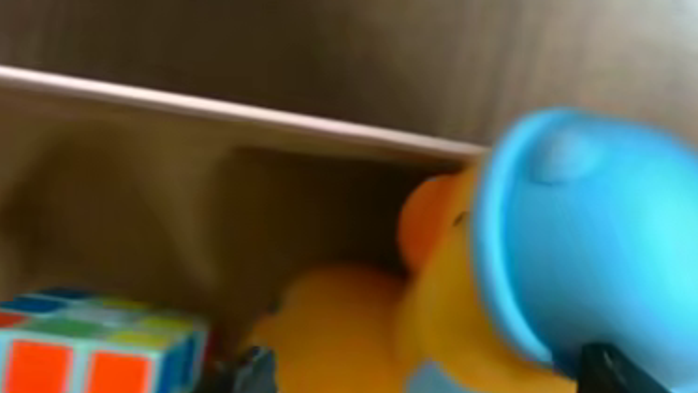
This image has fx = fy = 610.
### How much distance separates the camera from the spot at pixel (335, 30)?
~22.0 centimeters

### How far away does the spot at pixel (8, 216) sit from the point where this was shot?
~21.1 centimeters

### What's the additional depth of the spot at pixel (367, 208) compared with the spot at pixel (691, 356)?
~13.0 centimeters

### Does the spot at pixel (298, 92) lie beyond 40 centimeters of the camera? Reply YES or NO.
NO

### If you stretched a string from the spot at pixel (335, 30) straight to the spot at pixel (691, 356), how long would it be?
~16.7 centimeters

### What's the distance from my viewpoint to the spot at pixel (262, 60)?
~22.1 centimeters

